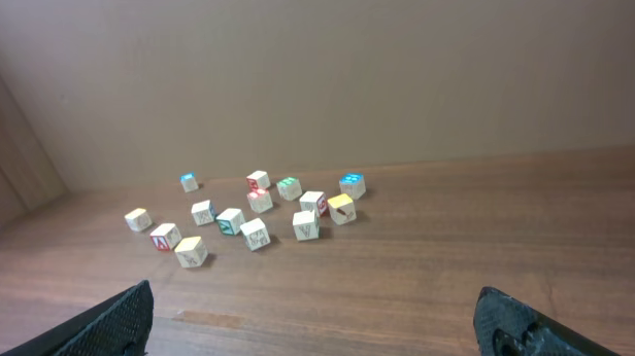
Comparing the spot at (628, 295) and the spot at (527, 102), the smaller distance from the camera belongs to the spot at (628, 295).
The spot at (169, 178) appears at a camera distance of 807 mm.
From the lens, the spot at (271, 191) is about 627 mm away.
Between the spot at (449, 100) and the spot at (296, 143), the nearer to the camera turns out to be the spot at (449, 100).
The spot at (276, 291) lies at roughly 376 mm from the camera.
